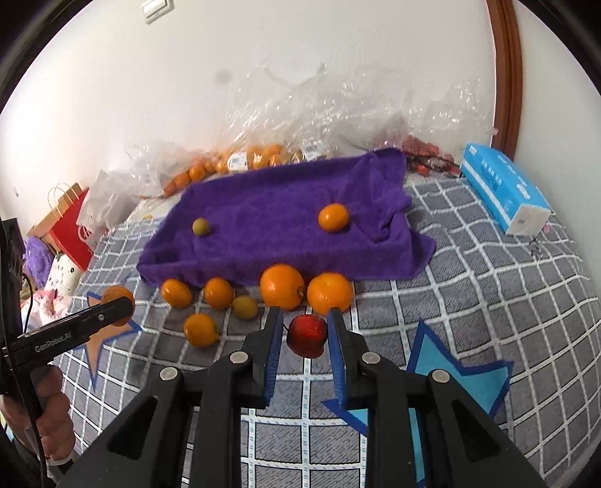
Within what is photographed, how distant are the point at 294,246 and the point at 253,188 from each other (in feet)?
0.537

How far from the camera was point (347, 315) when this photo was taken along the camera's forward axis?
0.203m

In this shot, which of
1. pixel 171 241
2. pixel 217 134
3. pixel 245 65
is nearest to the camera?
pixel 171 241

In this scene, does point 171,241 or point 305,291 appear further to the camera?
point 171,241

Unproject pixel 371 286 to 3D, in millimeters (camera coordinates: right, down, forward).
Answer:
(65, 31, 221)

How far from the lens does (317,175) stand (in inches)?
14.22

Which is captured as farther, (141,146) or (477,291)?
(141,146)

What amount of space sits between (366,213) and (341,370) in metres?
0.247

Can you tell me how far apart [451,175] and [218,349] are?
1.354 ft

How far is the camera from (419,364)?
0.517ft

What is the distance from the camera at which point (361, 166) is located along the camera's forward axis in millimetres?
327

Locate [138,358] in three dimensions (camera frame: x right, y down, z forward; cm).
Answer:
(-18.8, 11.6, 19.2)

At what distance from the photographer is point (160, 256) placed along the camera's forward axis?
0.273 metres

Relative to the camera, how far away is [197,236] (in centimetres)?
31.9

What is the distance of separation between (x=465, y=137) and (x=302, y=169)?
353 millimetres

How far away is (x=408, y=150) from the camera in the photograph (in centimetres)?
35.8

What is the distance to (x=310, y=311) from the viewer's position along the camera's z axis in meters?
0.214
